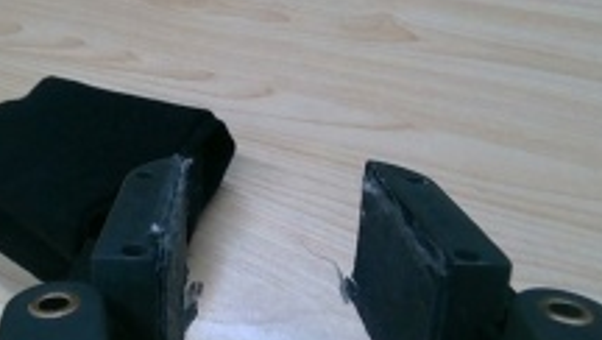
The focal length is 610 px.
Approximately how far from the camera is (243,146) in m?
0.256

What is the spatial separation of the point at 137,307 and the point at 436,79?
9.05 inches

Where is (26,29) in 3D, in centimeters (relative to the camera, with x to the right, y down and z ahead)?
(-16.0, -8.2, 33.8)

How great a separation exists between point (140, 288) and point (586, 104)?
0.779ft

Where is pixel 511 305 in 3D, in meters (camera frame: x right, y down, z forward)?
(0.023, 0.015, 0.069)

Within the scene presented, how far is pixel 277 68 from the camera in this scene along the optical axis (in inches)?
11.56

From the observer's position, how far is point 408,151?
24.8 cm

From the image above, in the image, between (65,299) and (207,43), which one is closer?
(65,299)

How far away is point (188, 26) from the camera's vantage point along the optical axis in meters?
0.327

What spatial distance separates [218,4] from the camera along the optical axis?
34.2 cm

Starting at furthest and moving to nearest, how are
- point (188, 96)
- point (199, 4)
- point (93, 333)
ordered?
point (199, 4) → point (188, 96) → point (93, 333)

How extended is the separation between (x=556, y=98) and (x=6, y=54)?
27.5cm

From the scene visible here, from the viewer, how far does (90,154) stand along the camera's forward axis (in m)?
0.206

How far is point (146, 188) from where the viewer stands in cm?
8.9

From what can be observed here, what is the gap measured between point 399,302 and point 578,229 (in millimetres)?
159

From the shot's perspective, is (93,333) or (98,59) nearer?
(93,333)

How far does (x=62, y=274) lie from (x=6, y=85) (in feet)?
0.477

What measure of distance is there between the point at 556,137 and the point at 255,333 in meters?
0.142

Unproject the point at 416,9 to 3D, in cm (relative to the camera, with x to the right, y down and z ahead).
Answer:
(5.8, -8.2, 32.2)

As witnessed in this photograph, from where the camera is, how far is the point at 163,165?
0.313 ft

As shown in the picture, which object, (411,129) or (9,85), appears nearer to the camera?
(411,129)

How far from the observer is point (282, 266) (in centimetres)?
21.1

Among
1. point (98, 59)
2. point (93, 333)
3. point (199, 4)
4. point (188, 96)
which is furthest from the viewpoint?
point (199, 4)
